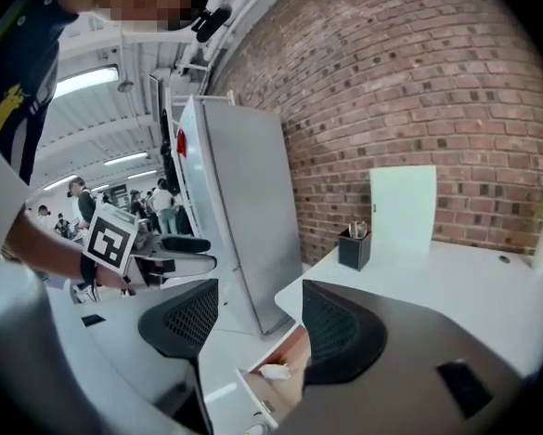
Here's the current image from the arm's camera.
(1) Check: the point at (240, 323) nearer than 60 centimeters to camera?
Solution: No
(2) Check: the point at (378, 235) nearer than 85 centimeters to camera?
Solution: Yes
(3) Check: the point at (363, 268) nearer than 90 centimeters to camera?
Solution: Yes
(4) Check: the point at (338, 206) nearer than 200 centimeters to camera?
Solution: Yes
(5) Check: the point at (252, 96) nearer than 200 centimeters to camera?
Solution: Yes
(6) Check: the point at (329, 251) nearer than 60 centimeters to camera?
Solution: No
